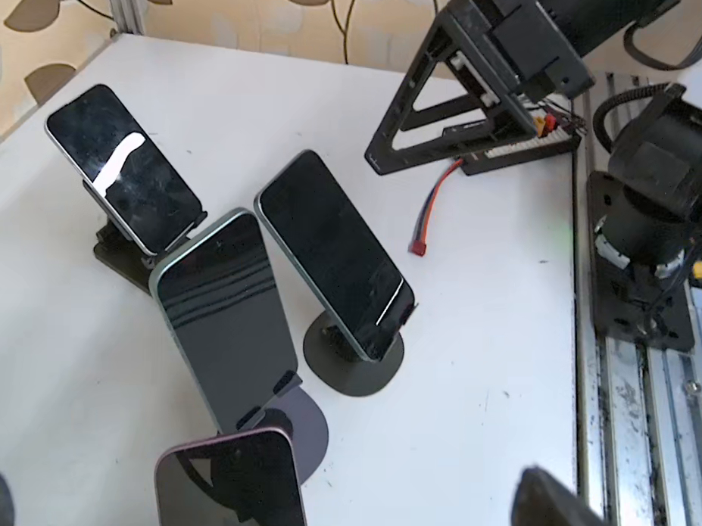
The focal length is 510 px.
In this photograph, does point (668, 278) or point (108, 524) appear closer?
point (108, 524)

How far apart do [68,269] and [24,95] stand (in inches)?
13.82

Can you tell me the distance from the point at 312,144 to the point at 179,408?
33.7cm

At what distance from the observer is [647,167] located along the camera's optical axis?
43.6 cm

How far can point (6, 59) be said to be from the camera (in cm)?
61.3

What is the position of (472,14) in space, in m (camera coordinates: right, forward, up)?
(0.050, 0.219, 0.100)

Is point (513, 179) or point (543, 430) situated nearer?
point (543, 430)

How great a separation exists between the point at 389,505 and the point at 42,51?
72.5 cm

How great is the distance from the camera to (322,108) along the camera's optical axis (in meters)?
0.665

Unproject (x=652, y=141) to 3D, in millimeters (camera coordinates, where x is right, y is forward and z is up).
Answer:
(226, 430, 91)

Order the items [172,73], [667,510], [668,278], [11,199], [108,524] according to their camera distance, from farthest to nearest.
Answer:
[172,73] > [11,199] > [668,278] > [667,510] > [108,524]

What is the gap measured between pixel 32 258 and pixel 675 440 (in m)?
0.581

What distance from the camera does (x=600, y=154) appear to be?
0.622 meters

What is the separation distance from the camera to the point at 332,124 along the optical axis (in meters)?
0.644

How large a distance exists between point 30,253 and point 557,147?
23.39 inches

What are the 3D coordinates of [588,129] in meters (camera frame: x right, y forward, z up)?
(0.273, 0.648, 0.153)

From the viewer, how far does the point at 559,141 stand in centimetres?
61.4

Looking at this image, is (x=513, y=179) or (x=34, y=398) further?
(x=513, y=179)

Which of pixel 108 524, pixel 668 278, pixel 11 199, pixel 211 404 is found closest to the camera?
pixel 211 404

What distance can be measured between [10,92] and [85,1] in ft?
0.676

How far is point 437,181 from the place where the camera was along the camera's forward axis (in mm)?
583

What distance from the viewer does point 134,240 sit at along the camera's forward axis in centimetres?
41.4

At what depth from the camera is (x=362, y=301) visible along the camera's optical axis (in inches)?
15.18
